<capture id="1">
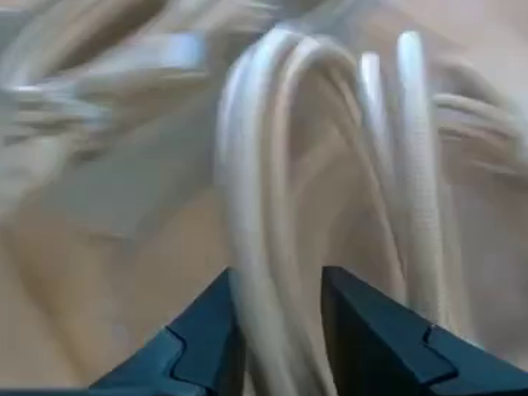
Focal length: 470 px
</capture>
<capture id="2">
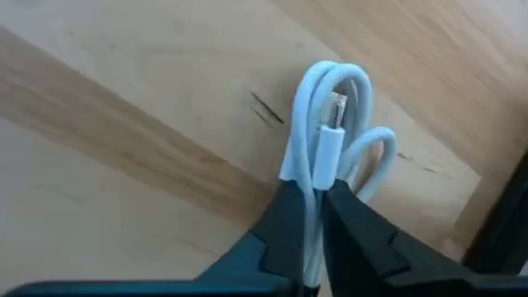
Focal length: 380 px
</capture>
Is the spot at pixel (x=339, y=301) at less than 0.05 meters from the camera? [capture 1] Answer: no
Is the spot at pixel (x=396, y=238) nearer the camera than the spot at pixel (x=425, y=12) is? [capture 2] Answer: yes
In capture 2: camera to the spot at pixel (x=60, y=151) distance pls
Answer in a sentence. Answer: From the lens, the spot at pixel (x=60, y=151) is about 0.098 meters away.
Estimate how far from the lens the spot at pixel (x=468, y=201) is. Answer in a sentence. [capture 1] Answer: The spot at pixel (x=468, y=201) has a depth from the camera of 0.246 meters.
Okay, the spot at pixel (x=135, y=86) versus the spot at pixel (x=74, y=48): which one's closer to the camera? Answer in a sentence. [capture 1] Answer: Of the spot at pixel (x=135, y=86) and the spot at pixel (x=74, y=48), the one in front from the camera's view is the spot at pixel (x=135, y=86).
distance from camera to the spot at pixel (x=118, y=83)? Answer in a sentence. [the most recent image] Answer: The camera depth at the spot at pixel (x=118, y=83) is 0.099 meters.
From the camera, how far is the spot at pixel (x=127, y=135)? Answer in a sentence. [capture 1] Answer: The spot at pixel (x=127, y=135) lies at roughly 0.186 meters from the camera.
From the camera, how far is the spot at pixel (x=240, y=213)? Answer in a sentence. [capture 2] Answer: The spot at pixel (x=240, y=213) is at a depth of 0.116 meters.
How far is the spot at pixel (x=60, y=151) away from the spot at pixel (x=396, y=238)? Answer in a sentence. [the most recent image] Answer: In the real scene, the spot at pixel (x=60, y=151) and the spot at pixel (x=396, y=238) are separated by 0.083 meters, point to point.
